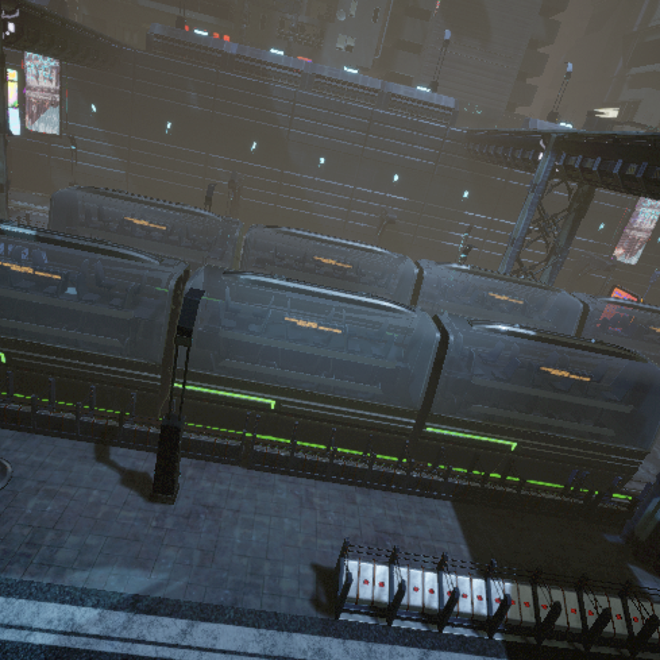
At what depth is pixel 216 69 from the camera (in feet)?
99.8

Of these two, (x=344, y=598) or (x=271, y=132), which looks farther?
(x=271, y=132)

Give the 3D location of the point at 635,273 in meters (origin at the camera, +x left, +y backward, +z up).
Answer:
(-27.03, -38.70, 5.24)

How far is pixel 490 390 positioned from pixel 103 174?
1281 inches

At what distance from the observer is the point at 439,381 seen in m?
14.1

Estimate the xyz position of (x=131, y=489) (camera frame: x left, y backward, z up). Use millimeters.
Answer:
(5271, -11737, -4146)

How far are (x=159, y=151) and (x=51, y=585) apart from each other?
1224 inches

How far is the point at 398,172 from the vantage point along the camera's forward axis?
34.1 m

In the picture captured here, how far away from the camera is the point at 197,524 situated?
37.2 feet

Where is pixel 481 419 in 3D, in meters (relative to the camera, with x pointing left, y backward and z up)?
(-5.27, -15.61, -3.02)

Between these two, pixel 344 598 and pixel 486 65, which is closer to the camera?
pixel 344 598

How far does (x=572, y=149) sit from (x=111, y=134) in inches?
1236

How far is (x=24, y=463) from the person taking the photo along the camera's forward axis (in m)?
11.6

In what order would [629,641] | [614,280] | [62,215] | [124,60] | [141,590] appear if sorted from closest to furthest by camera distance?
[141,590]
[629,641]
[62,215]
[124,60]
[614,280]

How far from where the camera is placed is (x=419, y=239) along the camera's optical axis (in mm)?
36475

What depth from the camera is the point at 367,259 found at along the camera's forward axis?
3690cm

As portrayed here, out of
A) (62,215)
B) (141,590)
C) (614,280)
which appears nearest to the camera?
(141,590)

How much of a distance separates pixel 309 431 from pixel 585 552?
893cm

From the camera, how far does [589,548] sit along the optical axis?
13.9 m

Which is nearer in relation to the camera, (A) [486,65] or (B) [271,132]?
(B) [271,132]

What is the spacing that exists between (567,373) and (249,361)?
1057cm

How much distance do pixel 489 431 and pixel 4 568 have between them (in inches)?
530

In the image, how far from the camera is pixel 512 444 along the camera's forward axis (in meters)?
15.3
